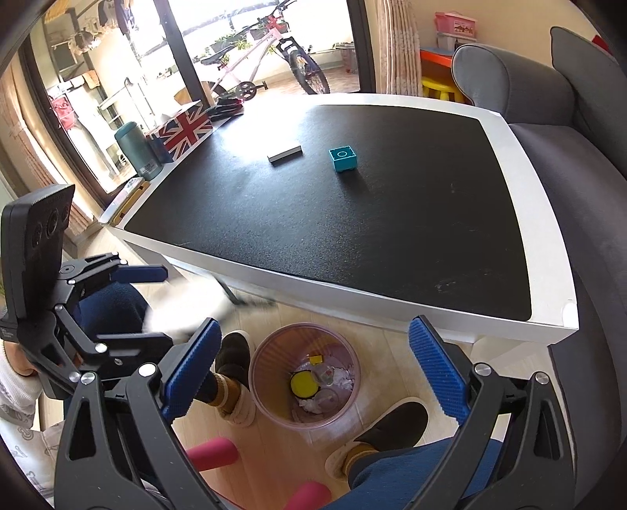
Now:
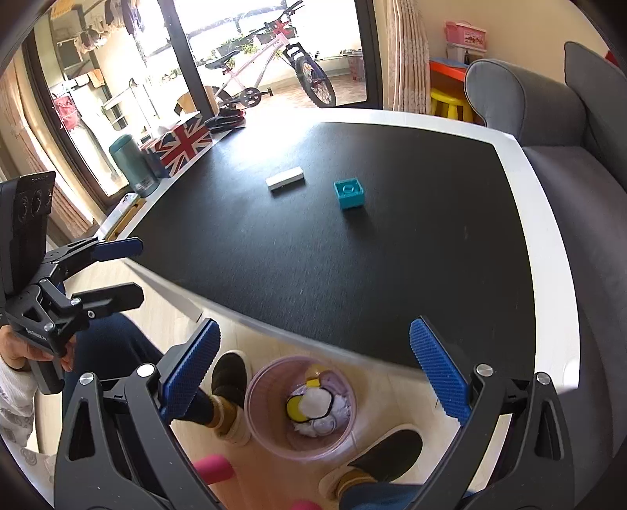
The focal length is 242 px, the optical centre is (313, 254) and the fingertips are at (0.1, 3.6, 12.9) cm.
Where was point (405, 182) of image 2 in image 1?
[395, 150]
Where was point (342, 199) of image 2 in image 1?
[336, 162]
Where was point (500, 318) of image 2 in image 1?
[492, 266]
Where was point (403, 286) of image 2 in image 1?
[397, 233]
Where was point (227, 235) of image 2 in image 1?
[231, 202]
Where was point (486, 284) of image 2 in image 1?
[476, 235]
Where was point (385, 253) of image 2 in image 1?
[378, 205]
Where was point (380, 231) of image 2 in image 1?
[373, 189]
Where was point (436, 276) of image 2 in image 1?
[427, 226]
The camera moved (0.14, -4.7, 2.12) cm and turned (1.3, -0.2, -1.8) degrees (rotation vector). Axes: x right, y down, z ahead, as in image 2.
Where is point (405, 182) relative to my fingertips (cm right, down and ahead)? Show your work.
Match in image 1: (395, 150)
Lens distortion: too large to triangulate
Depth by eye: about 31.3 cm
Right of the camera: about 12.9 cm
Down from the camera: about -10.1 cm
From the fingertips = (right, down, depth) - fingertips = (12.9, -10.1, 31.3) - (0.1, 3.6, 12.9) = (12.8, -13.7, 18.4) cm
Would closing now pinch that exact spot? no
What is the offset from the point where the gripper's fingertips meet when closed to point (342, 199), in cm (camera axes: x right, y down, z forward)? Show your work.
Match in image 1: (336, 162)
Lens distortion: too large to triangulate
Depth by eye: about 28.3 cm
Right of the camera = (x - centre x) * depth / focal length = (342 - 313) * 28.3 / 242 = 3.4 cm
Down from the camera = (y - centre y) * depth / focal length = (199 - 254) * 28.3 / 242 = -6.4 cm
From the fingertips = (right, down, depth) - fingertips = (3.4, -6.4, 28.3) - (0.1, 3.6, 12.9) = (3.3, -10.0, 15.4) cm
Would closing now pinch that exact spot? no
